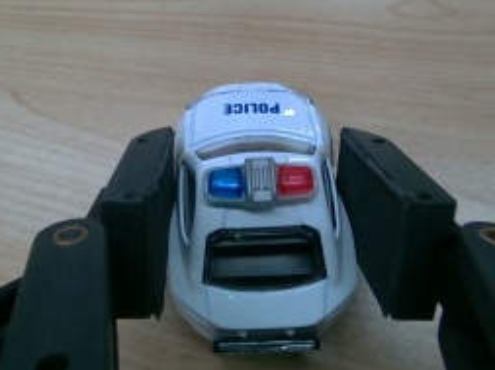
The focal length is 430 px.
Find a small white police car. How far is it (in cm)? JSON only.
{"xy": [263, 253], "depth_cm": 8.1}
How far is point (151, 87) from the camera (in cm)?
13.8
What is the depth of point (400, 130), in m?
0.12
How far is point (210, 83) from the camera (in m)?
0.14
